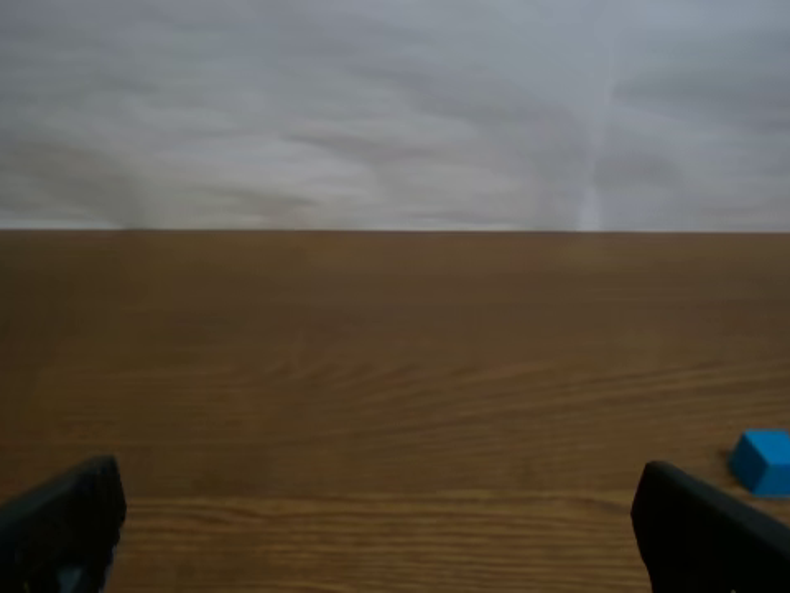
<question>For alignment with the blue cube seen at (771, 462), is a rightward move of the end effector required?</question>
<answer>Yes.</answer>
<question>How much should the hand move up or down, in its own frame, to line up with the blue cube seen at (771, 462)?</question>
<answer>Down by 14.3cm.</answer>
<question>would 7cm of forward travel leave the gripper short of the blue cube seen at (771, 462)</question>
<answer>Yes.</answer>
